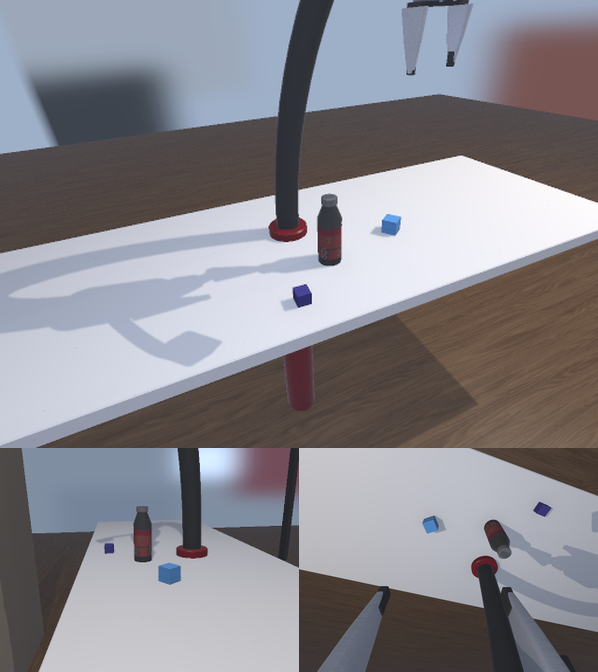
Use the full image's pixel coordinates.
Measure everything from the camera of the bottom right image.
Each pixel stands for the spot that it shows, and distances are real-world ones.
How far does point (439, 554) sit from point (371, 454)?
1.047ft

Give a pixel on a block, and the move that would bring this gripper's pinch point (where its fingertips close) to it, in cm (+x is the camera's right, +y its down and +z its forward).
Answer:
[430, 524], offset (-4.7, -12.4, 29.9)

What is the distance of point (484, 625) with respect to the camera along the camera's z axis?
1.91 metres

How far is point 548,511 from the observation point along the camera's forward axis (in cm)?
41.7

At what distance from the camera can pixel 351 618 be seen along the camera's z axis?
188.0 centimetres

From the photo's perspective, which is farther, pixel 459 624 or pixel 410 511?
pixel 459 624

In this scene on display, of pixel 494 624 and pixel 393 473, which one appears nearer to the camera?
pixel 494 624

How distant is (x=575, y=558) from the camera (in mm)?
535

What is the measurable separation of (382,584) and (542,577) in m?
0.61

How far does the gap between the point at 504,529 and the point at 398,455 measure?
1.117 ft

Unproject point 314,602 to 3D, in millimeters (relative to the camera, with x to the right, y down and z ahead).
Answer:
(-1451, 462, 1718)

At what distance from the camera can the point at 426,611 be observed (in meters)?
1.78

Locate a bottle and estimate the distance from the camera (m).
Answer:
(497, 538), 0.379 m

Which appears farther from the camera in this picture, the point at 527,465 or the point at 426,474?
the point at 527,465

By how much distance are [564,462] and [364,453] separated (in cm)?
108.1

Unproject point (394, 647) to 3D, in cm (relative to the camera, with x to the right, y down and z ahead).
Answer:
(-77.8, 126.9, 229.3)

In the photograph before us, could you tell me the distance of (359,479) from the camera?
0.40 metres

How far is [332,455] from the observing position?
0.38m

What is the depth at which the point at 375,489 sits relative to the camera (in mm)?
418
